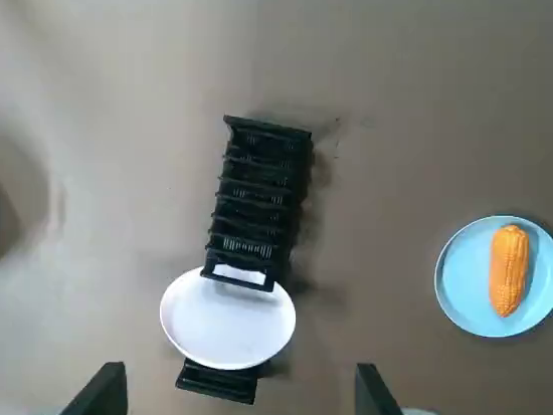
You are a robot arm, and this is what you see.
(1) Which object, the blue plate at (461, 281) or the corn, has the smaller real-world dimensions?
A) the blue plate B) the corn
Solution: B)
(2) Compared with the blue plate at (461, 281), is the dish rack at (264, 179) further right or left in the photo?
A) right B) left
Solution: B)
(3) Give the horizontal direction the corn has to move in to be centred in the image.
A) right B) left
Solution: B)
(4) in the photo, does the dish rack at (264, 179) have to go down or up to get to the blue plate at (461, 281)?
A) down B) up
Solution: A)
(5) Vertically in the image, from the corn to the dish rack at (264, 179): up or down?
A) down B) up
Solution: B)
